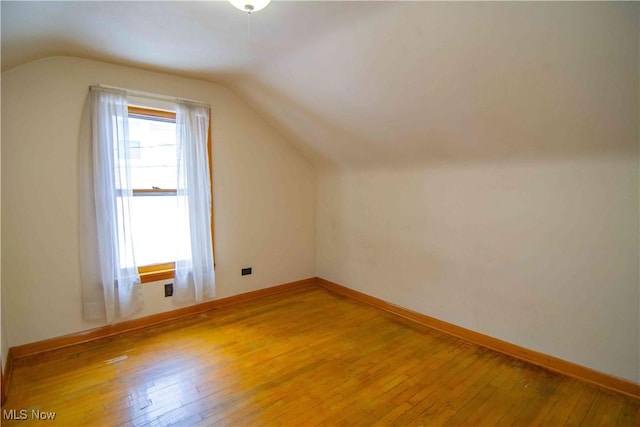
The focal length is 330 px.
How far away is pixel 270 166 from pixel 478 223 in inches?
93.5

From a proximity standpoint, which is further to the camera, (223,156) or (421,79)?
(223,156)

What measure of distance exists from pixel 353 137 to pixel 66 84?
8.25ft

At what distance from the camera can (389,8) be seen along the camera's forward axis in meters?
1.92

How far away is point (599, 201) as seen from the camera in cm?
227

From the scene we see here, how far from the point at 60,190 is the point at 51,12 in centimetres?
140

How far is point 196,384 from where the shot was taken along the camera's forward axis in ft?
7.46

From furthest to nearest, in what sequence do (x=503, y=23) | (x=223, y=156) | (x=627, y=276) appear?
(x=223, y=156) > (x=627, y=276) > (x=503, y=23)

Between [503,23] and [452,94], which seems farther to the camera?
[452,94]

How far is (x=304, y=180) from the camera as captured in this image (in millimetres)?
4363

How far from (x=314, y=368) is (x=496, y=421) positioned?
1.21 m

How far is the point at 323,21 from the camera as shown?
209 cm

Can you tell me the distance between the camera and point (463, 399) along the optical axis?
2129mm

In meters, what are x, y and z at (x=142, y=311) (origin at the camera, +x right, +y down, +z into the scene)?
(-1.71, 0.94, 3.15)

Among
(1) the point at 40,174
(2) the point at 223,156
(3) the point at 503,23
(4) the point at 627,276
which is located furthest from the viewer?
(2) the point at 223,156

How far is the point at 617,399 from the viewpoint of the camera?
2.13 meters

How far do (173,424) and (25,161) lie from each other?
2.25 meters

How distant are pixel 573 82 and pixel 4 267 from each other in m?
4.09

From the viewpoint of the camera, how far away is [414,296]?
338 cm

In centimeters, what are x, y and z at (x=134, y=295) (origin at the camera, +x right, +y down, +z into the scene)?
(-171, 76, 302)

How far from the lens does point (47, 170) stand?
8.60ft

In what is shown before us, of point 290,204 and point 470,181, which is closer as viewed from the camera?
point 470,181

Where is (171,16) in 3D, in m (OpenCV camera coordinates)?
(-0.91, -1.21, 2.01)
